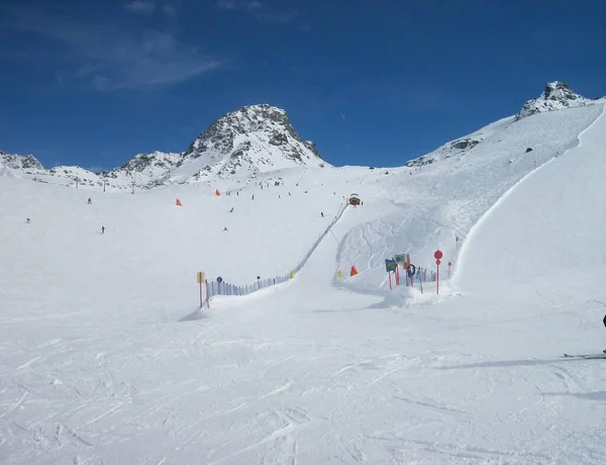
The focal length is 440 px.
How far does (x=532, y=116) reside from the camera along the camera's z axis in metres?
78.7

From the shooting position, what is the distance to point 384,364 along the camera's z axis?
30.6 feet

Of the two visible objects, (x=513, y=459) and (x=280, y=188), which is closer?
(x=513, y=459)

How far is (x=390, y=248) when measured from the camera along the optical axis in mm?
27328

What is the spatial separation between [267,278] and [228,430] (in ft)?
63.7

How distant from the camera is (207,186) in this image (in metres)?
61.8

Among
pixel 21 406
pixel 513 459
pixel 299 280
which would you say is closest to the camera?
pixel 513 459

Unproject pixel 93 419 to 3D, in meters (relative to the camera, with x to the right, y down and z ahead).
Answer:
(-3.33, 2.96, 6.98)

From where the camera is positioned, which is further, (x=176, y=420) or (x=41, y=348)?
(x=41, y=348)

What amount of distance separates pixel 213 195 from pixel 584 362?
43.9m

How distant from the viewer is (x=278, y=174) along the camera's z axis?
259 feet

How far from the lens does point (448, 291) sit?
59.3 ft

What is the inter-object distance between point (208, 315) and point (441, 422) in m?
12.0

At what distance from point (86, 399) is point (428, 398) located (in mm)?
5985

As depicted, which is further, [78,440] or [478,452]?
[78,440]

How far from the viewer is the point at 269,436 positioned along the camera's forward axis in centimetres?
609

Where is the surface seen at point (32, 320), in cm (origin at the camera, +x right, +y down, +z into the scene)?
(-993, 325, 1617)

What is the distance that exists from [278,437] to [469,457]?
2461 mm

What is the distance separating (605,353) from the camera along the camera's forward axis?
8344 millimetres

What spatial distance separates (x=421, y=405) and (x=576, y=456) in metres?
2.29

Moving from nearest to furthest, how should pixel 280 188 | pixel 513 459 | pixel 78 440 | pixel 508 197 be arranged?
pixel 513 459
pixel 78 440
pixel 508 197
pixel 280 188

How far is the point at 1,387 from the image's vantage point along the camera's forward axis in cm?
870

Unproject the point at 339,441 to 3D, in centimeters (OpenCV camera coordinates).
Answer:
(49, 276, 582)
